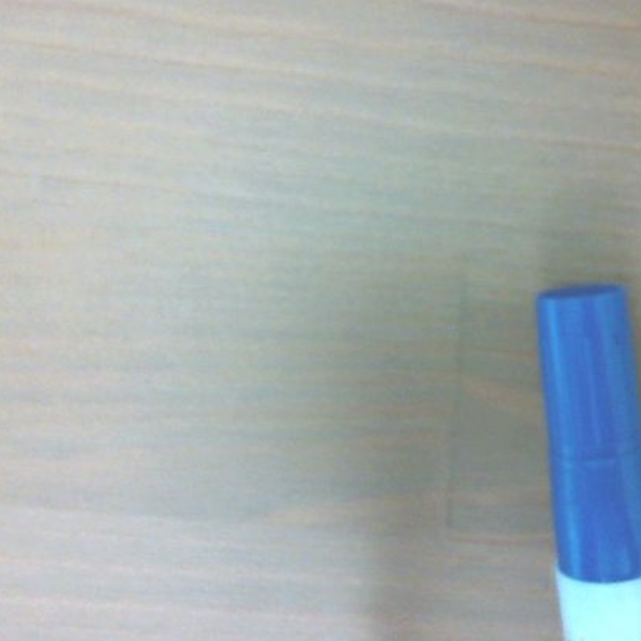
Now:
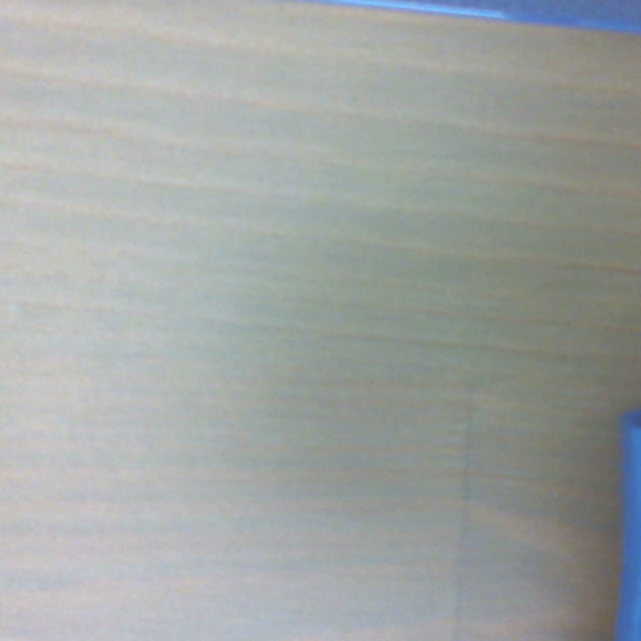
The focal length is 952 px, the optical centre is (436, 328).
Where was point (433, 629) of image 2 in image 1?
[429, 499]
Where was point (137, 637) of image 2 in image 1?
[147, 505]
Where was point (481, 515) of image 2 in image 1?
[474, 387]
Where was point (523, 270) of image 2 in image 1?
[515, 146]
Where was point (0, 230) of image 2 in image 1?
[25, 106]
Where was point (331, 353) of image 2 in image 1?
[333, 227]
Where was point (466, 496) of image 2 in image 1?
[461, 368]
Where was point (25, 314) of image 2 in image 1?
[47, 187]
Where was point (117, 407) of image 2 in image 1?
[131, 278]
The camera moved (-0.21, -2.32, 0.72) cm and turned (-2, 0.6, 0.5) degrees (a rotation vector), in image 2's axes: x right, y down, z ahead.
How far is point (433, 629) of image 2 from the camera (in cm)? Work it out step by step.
Match in image 1: (429, 499)
Lens distortion: small
With the camera's turn undone = (429, 499) rotated by (2, -0.6, -0.5) degrees = (420, 465)
Disparity in y = 465 - 629 = -164 px
Pixels from centre = 465 - 328 = 137 px
Depth = (focal length * move down - pixels from centre * move ahead) / disparity = (952 * (-2.32) - 137 * 0.72) / (-164) = (-2208.64 - 98.64) / (-164) = -2307.28 / (-164) = 14.1 cm
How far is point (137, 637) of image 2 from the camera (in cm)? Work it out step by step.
Match in image 1: (147, 505)
Lens distortion: small
With the camera's turn undone = (147, 505) rotated by (2, -0.6, -0.5) degrees = (139, 474)
Disparity in y = 474 - 637 = -163 px
Pixels from centre = 474 - 328 = 146 px
Depth = (focal length * move down - pixels from centre * move ahead) / disparity = (952 * (-2.32) - 146 * 0.72) / (-163) = (-2208.64 - 105.12) / (-163) = -2313.76 / (-163) = 14.2 cm
